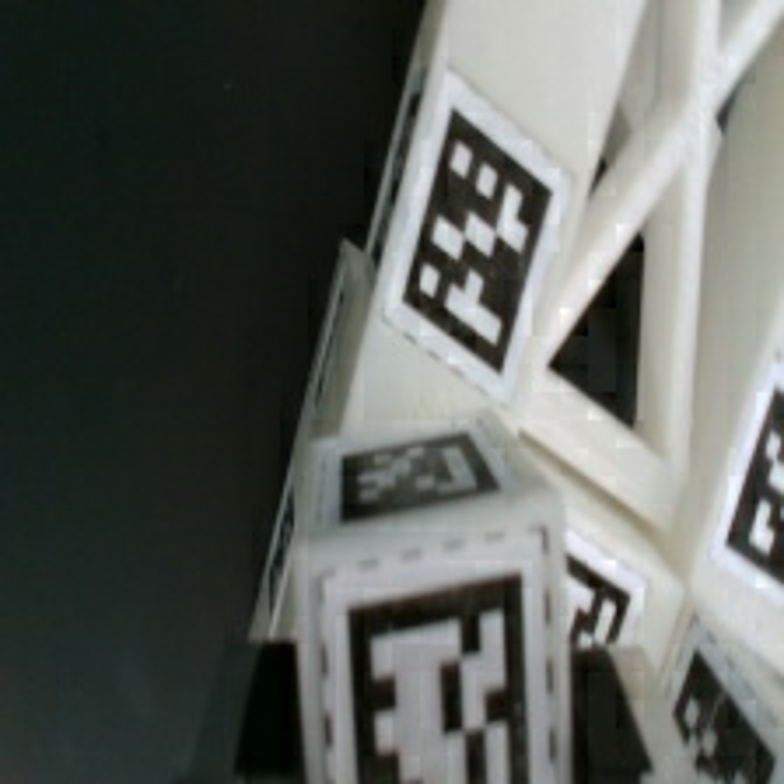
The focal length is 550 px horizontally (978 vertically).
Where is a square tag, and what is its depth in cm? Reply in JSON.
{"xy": [470, 246], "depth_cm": 9.7}
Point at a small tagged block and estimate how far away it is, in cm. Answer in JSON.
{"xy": [428, 572], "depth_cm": 6.2}
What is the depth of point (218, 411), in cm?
19.5
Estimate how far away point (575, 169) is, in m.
0.10
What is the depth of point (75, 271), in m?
0.18
